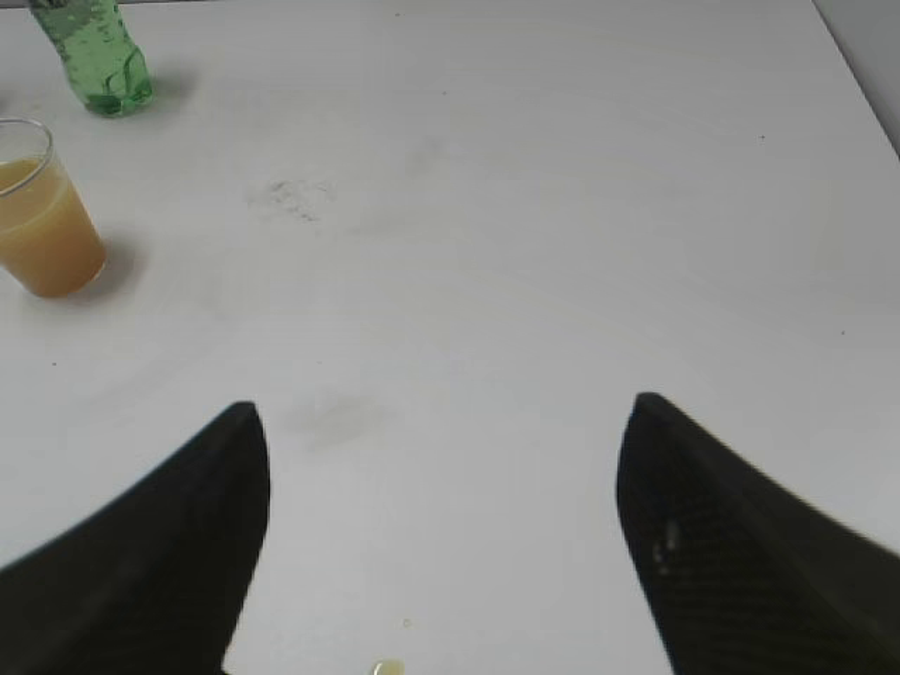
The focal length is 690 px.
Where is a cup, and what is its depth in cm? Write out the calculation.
Location: (42, 211)
Edges: (53, 146), (53, 297)
Size in the image = 297 − 146 = 151 px
Physical size ≈ 9.4 cm
Depth = focal length × physical size / size in the image = 690 × 9.4 / 151 = 43.0 cm
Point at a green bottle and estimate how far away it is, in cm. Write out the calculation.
Location: (96, 58)
Edges: (63, 65), (127, 31)
Size in the image = √((127 − 63)² + (65 − 31)²) = 72 px
Physical size ≈ 5.3 cm
Depth = focal length × physical size / size in the image = 690 × 5.3 / 72 = 50.8 cm
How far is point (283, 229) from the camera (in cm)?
46.8
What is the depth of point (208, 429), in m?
0.10
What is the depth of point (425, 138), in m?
0.52
